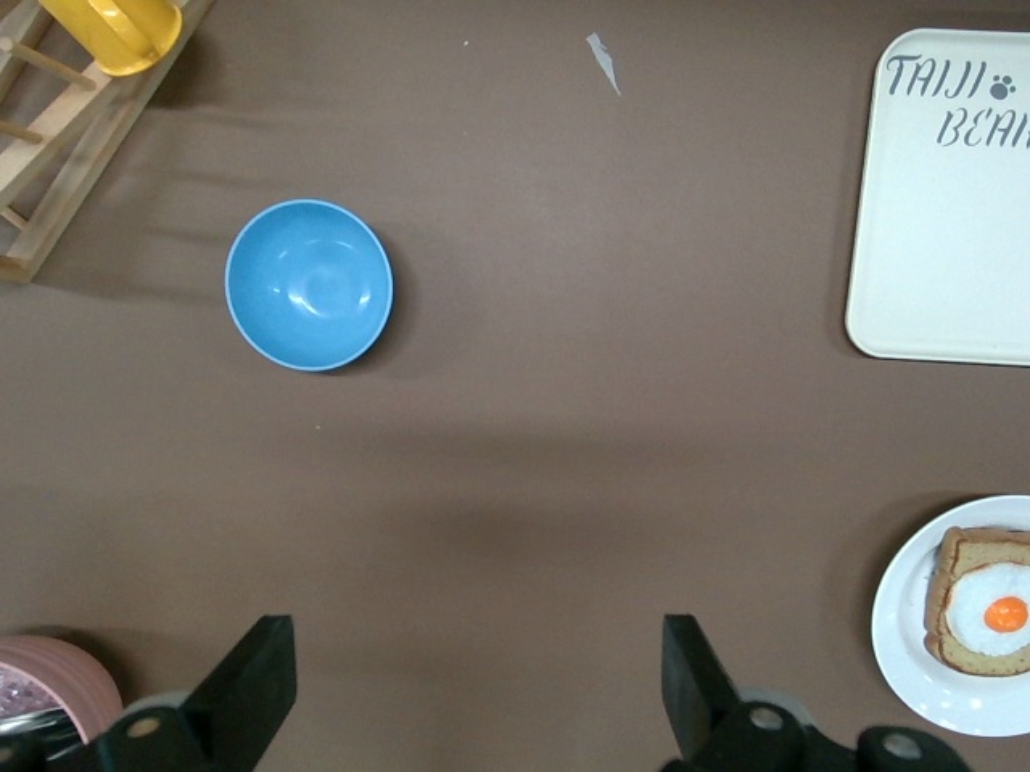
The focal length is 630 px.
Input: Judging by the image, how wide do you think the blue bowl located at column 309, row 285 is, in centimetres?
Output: 13.3cm
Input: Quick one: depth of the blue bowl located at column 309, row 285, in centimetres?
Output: 53.0cm
